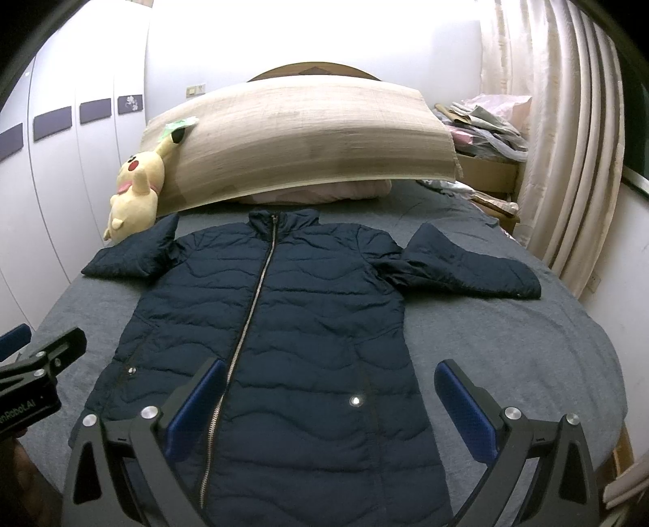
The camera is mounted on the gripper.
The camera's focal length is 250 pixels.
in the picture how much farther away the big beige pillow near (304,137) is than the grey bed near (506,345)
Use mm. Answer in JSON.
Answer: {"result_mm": 262}
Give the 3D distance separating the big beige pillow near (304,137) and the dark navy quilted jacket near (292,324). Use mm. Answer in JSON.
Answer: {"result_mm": 525}
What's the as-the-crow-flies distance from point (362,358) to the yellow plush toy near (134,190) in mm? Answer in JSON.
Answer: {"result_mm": 720}
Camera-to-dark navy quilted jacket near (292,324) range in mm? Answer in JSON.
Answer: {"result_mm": 360}
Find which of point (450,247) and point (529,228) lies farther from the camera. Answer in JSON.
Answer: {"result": "point (529,228)"}
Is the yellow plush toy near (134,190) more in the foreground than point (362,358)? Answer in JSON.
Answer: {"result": false}
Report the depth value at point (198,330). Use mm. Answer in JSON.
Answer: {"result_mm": 335}
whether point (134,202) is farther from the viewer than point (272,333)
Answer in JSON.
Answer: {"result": true}
